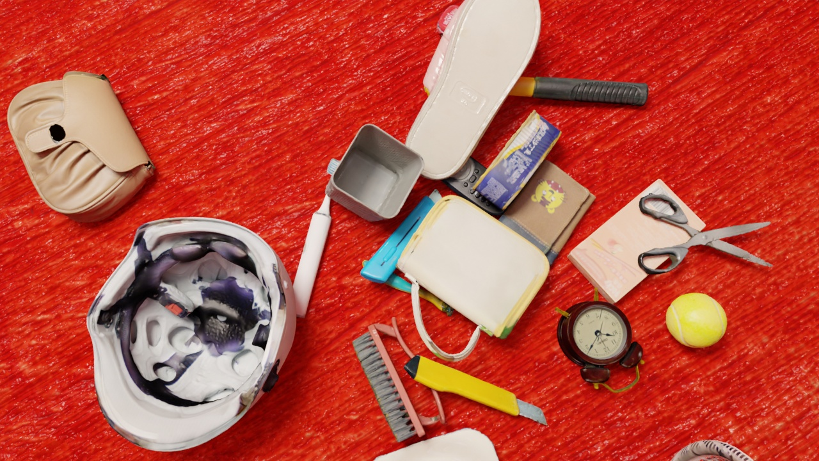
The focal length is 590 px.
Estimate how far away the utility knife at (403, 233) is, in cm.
76.7
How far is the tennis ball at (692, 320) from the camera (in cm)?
70.3
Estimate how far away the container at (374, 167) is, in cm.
74.5
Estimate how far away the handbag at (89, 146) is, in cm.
80.7
